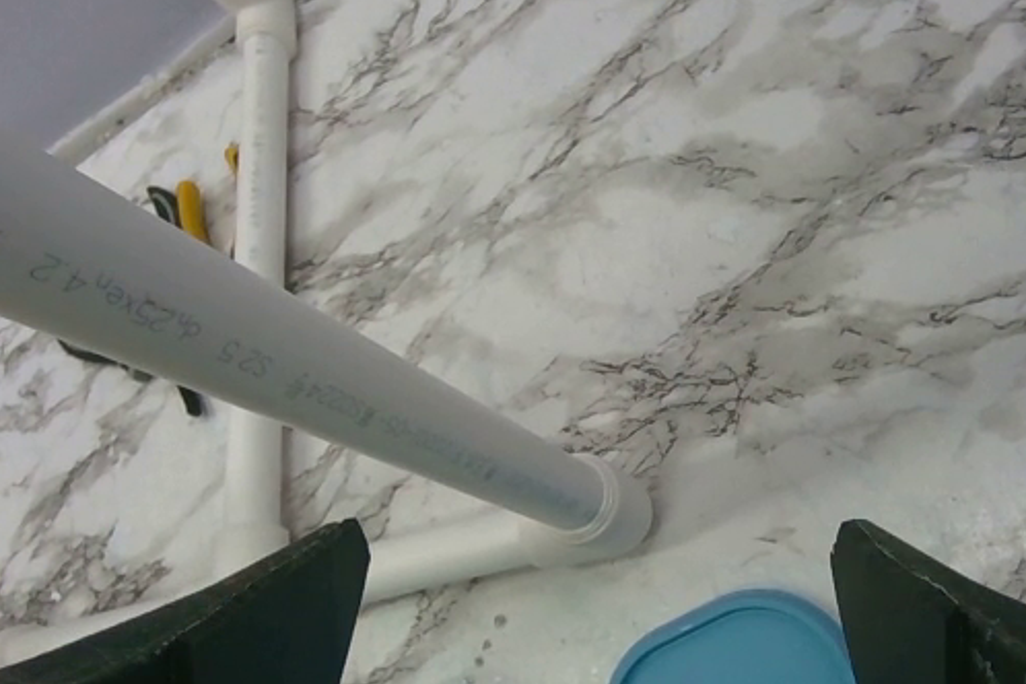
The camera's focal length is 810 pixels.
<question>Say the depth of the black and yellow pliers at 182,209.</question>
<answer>47.9 cm</answer>
